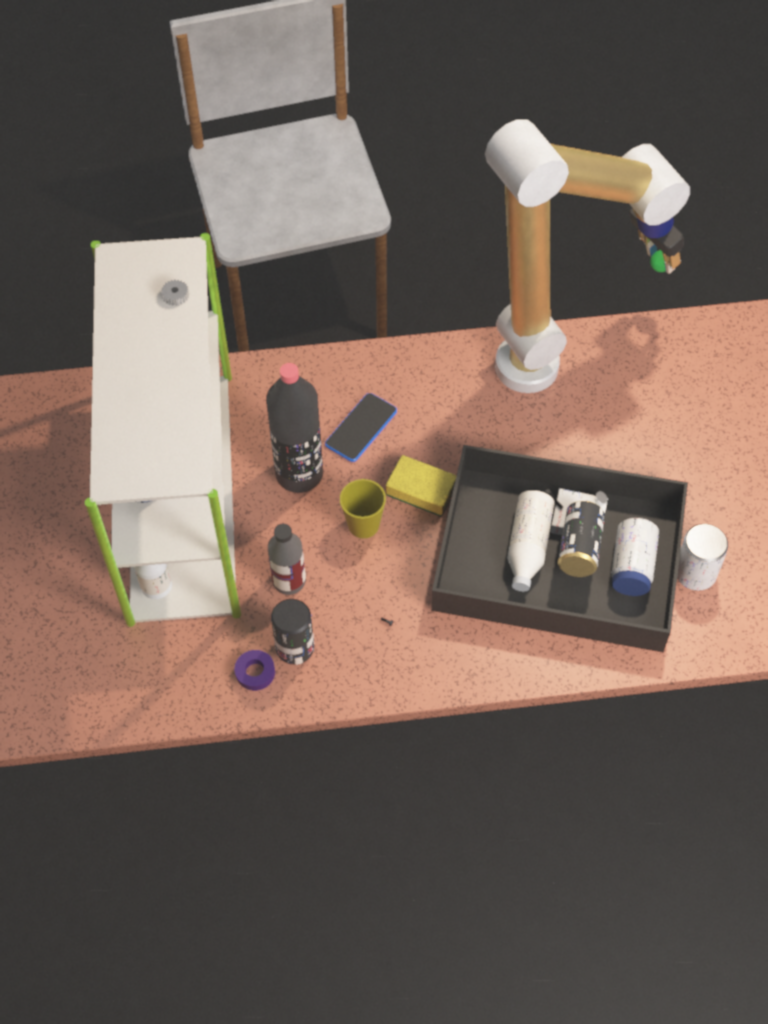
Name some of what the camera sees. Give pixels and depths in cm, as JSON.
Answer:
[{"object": "jar", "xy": [634, 556], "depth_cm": 250.0}]

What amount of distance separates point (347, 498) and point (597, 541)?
17.33 inches

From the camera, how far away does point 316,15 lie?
138.70 inches

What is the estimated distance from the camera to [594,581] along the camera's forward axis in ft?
8.385

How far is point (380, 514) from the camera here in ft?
8.354

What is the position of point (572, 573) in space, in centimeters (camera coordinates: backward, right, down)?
(-250.5, 32.1, 10.5)

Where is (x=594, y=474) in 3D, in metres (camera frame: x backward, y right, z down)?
(-2.604, 0.373, -0.066)

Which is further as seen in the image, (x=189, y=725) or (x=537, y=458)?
(x=537, y=458)

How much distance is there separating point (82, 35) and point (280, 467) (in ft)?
8.579

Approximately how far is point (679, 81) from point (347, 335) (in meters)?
1.409

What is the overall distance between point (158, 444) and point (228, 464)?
17.63 inches

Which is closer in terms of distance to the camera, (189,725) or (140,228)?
(189,725)

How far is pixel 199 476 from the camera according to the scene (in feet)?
7.234

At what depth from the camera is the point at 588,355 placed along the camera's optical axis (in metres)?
2.812

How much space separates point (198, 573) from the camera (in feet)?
8.406

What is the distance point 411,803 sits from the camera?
3.340 meters

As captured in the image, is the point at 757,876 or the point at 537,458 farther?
the point at 757,876

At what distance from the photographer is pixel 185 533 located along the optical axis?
2.379 metres
